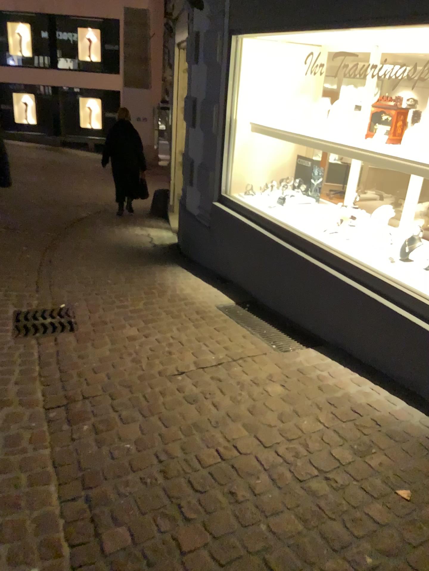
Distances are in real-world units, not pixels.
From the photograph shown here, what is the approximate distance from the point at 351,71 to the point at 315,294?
1.31 meters

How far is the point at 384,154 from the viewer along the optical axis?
2.78m

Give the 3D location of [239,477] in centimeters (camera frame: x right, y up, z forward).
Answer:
(9, -74, 178)

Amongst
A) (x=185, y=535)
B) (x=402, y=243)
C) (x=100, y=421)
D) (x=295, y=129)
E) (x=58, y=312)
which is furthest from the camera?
(x=295, y=129)

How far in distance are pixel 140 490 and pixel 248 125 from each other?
3161 millimetres

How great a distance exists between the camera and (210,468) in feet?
6.02

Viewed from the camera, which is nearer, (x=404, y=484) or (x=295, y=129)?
(x=404, y=484)

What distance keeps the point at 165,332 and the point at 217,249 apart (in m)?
1.37

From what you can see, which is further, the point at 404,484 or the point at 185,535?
the point at 404,484

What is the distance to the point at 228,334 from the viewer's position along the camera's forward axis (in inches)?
120

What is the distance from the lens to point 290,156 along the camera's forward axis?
4.38m

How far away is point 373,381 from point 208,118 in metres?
2.72

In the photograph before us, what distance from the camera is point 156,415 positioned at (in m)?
2.18

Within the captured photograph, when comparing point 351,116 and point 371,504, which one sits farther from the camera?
point 351,116

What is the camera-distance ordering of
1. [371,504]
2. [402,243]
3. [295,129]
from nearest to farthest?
1. [371,504]
2. [402,243]
3. [295,129]

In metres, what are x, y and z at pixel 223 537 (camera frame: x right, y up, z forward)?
(0.03, -0.83, 1.53)

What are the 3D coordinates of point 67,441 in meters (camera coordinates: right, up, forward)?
(-0.61, -0.68, 2.00)

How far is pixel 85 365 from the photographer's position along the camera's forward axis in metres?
2.62

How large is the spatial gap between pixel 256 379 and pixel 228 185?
7.09 ft

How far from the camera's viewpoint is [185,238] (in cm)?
491

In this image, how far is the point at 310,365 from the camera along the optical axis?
2641mm

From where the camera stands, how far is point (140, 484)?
5.78ft

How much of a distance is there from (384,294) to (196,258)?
2.37 metres
